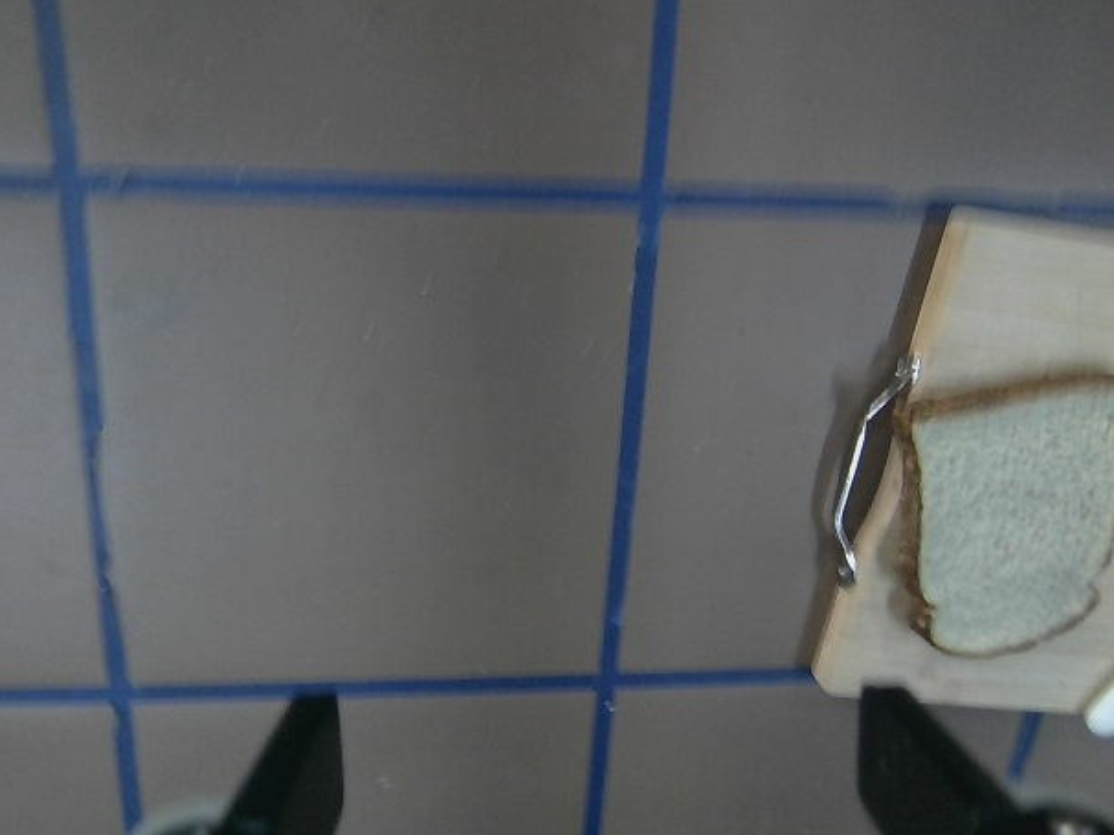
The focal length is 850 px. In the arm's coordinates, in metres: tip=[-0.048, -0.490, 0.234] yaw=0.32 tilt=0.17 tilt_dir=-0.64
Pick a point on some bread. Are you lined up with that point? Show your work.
Bread: pixel (1006, 467)
Where the gripper would land: (506, 398)
Error right in the picture ≈ 0.239 m
Error up in the picture ≈ -0.044 m
Picture right, in the arm's axes = (cos(yaw), sin(yaw)) = (cos(0.32), sin(0.32)) = (0.949, 0.315)
Picture up, in the arm's axes = (-sin(yaw), cos(yaw)) = (-0.315, 0.949)
Move = error right × picture right + error up × picture up = 0.239 × (0.949, 0.315) + (-0.044) × (-0.315, 0.949) = (0.241, 0.034) m
New position = tip + move = (-0.048, -0.490) + (0.241, 0.034) = (0.193, -0.456) m
Length of the move = √(0.241² + 0.034²) = 0.243 m
Lined up (within 0.02 m)? 0.243 ≥ 0.02, so no
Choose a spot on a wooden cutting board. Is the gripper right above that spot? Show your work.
Wooden cutting board: pixel (1017, 303)
Where the gripper would land: (506, 398)
Error right in the picture ≈ 0.236 m
Error up in the picture ≈ 0.035 m
Picture right, in the arm's axes = (cos(yaw), sin(yaw)) = (cos(0.32), sin(0.32)) = (0.949, 0.315)
Picture up, in the arm's axes = (-sin(yaw), cos(yaw)) = (-0.315, 0.949)
Move = error right × picture right + error up × picture up = 0.236 × (0.949, 0.315) + 0.035 × (-0.315, 0.949) = (0.213, 0.108) m
New position = tip + move = (-0.048, -0.490) + (0.213, 0.108) = (0.165, -0.382) m
Length of the move = √(0.213² + 0.108²) = 0.239 m
Lined up (within 0.02 m)? 0.239 ≥ 0.02, so no
